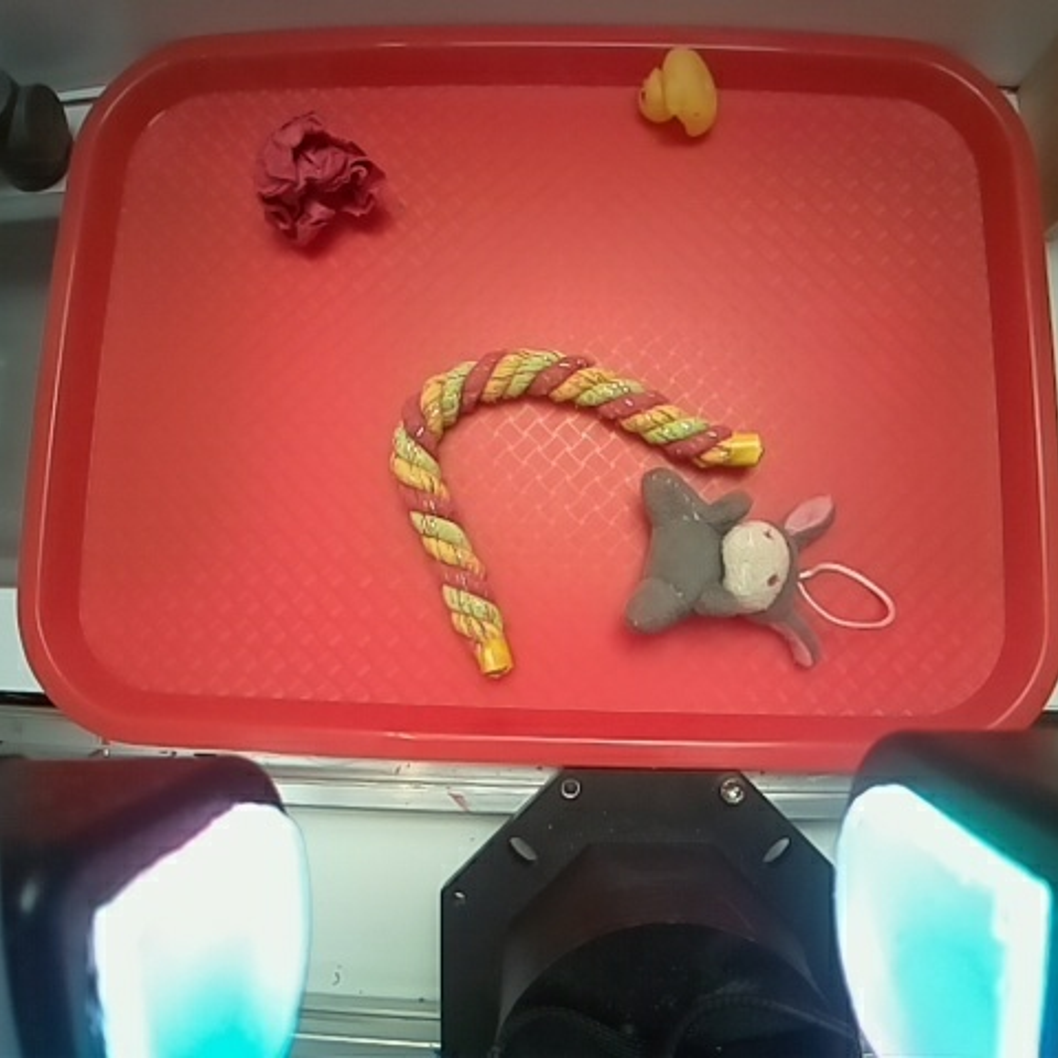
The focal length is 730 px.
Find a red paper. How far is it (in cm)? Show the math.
Location: (314, 179)
Opposite edges: (271, 224), (352, 143)
Size in pixels = sqrt((352 - 271)^2 + (224 - 143)^2) = 115 px
Physical size ≈ 4.7 cm
Depth = focal length * physical size / size in pixels = 730 * 4.7 / 115 = 29.8 cm
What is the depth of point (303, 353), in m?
0.30
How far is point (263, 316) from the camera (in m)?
0.30
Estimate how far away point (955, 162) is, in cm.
30.3
